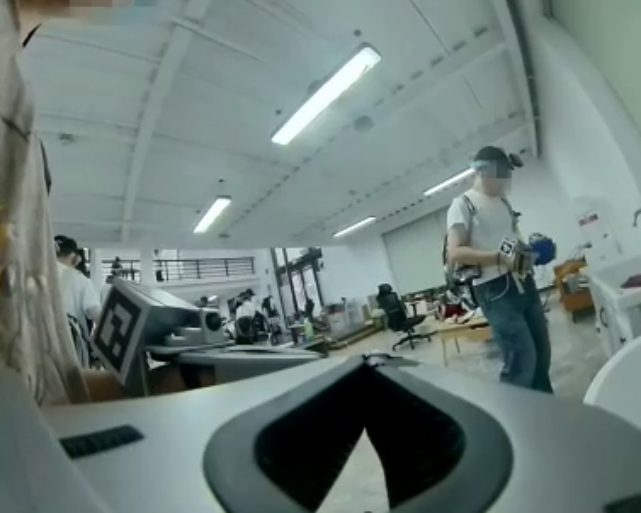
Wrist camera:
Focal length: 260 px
What's the distance to the spot at 594,184 from the camera position, in cm? No need to be exact. Spell it out. Answer: One hundred forty-five centimetres
What depth does the camera see the spot at 550,135 at, in cm? No need to be exact. Spell it out. Answer: Two hundred thirty centimetres
Check which of the spot at 329,253 and the spot at 415,279 is farther from the camera. Answer: The spot at 329,253
For the log: distance between the spot at 329,253 and the spot at 415,279, in cm? No need to be exact. Spell it out. Answer: One hundred eighty-seven centimetres
Distance of the spot at 476,366 from the lens, in cm? No need to be exact. Spell it out. Answer: Two hundred thirty-one centimetres
The spot at 296,180 is how far from the camera, in cm? No need to be exact. Spell it out. Answer: Three hundred sixty-two centimetres
